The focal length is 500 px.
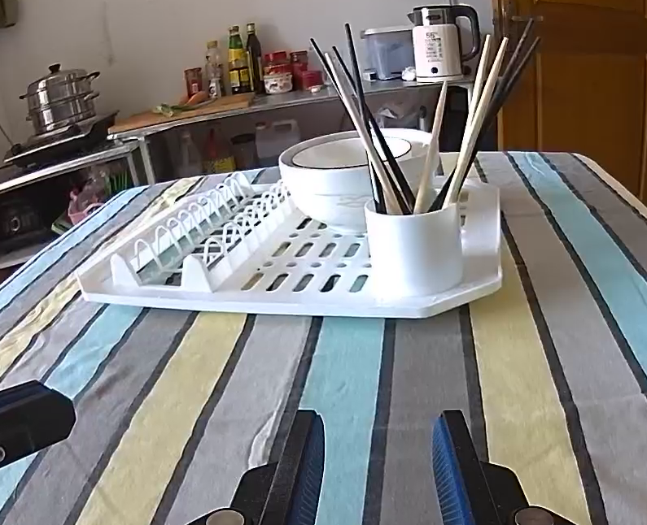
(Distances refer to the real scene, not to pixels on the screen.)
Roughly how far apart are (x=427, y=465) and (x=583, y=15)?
1.72m

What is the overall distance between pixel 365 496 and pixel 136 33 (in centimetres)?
189.1

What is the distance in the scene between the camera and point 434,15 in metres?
1.33

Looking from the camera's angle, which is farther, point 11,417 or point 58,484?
point 58,484

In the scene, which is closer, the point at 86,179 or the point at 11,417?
the point at 11,417

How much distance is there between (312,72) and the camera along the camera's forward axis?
1.69 meters

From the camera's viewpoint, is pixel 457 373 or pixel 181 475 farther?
pixel 457 373

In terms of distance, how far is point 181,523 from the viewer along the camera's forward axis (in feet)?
0.69

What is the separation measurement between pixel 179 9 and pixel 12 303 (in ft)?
5.04

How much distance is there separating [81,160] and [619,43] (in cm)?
182.2

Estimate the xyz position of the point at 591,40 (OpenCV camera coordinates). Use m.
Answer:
(0.901, -0.798, 1.440)

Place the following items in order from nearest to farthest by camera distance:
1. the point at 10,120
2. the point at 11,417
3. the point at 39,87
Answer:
the point at 11,417
the point at 39,87
the point at 10,120

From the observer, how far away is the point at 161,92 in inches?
68.91

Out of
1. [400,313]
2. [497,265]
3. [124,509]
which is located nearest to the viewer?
[124,509]

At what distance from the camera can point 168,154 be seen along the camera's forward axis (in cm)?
165.4

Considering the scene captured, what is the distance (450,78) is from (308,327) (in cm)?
125.6

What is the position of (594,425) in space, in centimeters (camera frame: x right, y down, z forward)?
(14.1, 8.4, 22.4)

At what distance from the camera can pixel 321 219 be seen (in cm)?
46.4

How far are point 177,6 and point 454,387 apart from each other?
181.4cm

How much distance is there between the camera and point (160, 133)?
1.56 meters

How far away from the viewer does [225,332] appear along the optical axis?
35.9cm

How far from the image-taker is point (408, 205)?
374 millimetres

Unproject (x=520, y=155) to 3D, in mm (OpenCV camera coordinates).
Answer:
(280, -159, 674)
